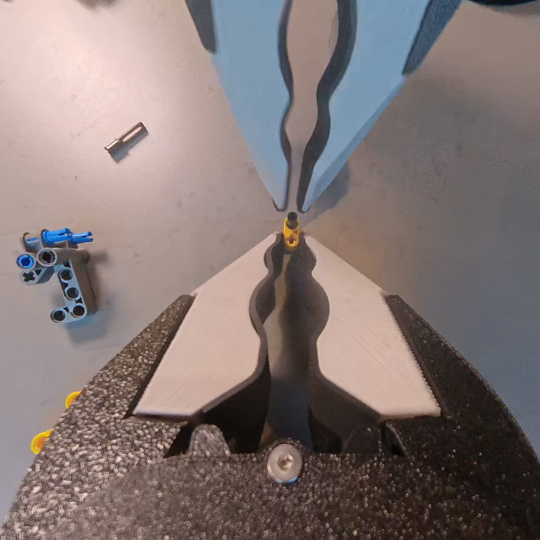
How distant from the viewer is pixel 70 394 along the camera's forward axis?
5.16 inches

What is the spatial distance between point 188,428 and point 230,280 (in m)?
0.050

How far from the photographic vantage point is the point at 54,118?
0.172m

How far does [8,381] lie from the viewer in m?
0.141

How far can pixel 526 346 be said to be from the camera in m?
0.139

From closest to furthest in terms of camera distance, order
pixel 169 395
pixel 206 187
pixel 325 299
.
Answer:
pixel 169 395 → pixel 325 299 → pixel 206 187

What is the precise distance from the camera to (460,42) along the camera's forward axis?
184 millimetres

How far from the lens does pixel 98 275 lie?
0.498 feet

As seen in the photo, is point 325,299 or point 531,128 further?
point 531,128

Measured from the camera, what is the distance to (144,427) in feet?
0.208

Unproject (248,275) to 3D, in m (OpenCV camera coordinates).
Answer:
(-0.007, 0.002, 0.107)

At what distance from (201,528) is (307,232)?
0.417ft

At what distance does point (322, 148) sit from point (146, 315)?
107 mm

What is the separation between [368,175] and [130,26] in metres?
0.166

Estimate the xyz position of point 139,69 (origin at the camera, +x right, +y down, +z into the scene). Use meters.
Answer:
(-0.073, -0.114, 0.180)

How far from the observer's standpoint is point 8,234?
0.157 meters

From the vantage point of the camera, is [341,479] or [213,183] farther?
[213,183]

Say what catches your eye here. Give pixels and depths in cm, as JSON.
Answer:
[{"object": "grey beam", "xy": [67, 286], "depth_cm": 14.1}, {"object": "grey tabletop", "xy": [442, 181], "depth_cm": 16.1}, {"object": "dark pin", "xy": [125, 137], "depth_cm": 16.6}]
